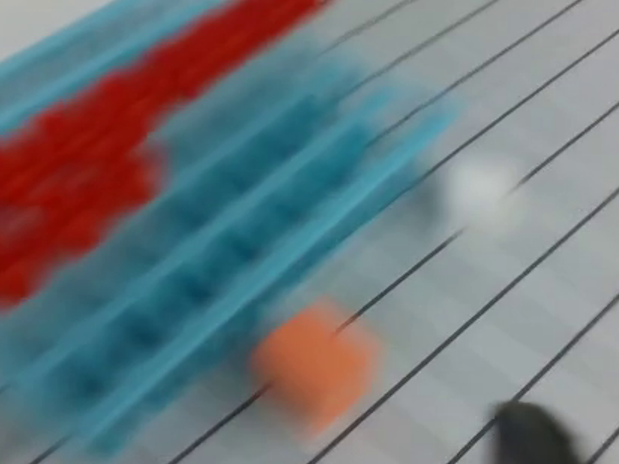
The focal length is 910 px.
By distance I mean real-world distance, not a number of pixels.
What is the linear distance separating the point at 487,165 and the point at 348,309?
0.137 m

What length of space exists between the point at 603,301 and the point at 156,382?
0.227 m

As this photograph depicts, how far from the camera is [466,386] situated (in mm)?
414

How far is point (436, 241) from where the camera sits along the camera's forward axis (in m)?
0.476

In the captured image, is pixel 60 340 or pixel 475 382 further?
pixel 475 382

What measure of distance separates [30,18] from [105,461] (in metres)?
0.286

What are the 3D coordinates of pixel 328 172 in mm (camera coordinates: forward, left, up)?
(454, -10, 30)

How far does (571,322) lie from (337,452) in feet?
0.444

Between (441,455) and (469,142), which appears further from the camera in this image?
(469,142)

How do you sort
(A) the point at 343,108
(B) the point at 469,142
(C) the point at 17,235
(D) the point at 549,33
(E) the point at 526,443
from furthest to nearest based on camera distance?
(D) the point at 549,33
(B) the point at 469,142
(A) the point at 343,108
(C) the point at 17,235
(E) the point at 526,443

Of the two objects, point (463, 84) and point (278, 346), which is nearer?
point (278, 346)

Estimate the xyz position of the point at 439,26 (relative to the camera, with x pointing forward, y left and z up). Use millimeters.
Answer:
(621, -87, 139)

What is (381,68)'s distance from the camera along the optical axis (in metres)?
0.583

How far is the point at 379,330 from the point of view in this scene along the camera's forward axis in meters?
0.433

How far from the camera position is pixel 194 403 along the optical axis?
0.400 meters

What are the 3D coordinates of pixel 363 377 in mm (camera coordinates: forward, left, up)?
(376, -22, -60)

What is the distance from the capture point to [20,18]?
53.2 cm

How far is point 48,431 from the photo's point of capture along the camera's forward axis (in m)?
0.387

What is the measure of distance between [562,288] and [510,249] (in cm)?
3.3

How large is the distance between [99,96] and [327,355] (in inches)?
5.72

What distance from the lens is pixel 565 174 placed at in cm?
51.8

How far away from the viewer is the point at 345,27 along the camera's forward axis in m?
0.614

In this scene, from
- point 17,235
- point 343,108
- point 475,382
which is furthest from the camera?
point 343,108
